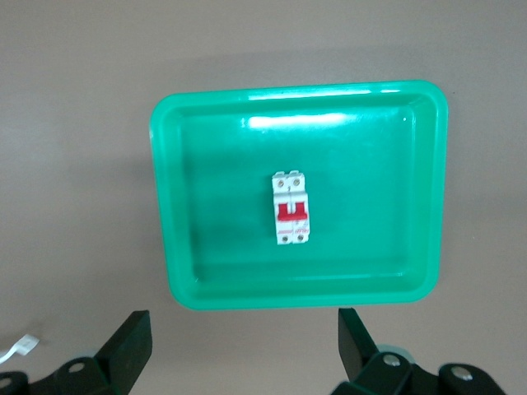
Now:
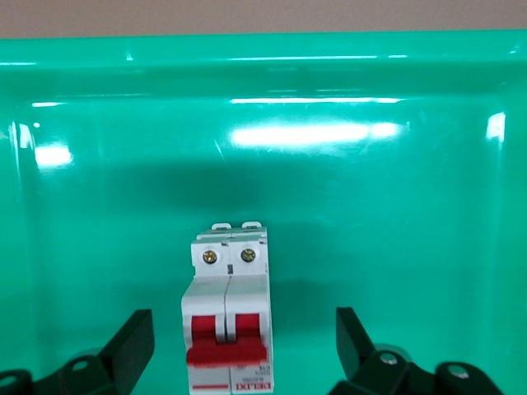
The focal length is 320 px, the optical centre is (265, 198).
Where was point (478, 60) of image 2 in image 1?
[395, 94]
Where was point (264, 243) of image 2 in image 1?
[303, 177]
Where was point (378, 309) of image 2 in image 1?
[356, 212]
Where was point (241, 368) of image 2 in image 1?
[297, 222]
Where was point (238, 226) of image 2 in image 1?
[288, 173]
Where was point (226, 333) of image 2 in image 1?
[291, 209]
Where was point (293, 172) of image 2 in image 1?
[313, 146]
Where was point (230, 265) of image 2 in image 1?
[289, 186]
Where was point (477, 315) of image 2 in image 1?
[405, 213]
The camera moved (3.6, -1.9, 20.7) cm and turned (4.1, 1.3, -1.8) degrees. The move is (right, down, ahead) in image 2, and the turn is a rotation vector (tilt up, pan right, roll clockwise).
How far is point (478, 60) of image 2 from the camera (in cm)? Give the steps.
Same point in image 1: (395, 94)
Lens distortion: small
Corrected for the turn = (395, 94) rotated by (-4.1, -1.3, 1.8) degrees = (387, 123)
Shift in x = 387 − 478 = -91 px
Pixels from centre = 387 − 265 = 122 px
Depth = (focal length × move right − pixels from centre × move ahead) / shift = (320 × 3.6 − 122 × 20.7) / (-91) = (1152 − 2525.4) / (-91) = -1373.4 / (-91) = 15.1 cm
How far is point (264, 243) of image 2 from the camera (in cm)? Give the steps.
Same point in image 1: (303, 177)
Lens distortion: small
Corrected for the turn = (303, 177) rotated by (-4.1, -1.3, 1.8) degrees = (296, 201)
Shift in y = 201 − 243 = -42 px
Pixels from centre = 201 − 198 = 3 px
Depth = (focal length × move down − pixels from centre × move ahead) / shift = (320 × (-1.9) − 3 × 20.7) / (-42) = (-608 − 62.1) / (-42) = -670.1 / (-42) = 16.0 cm
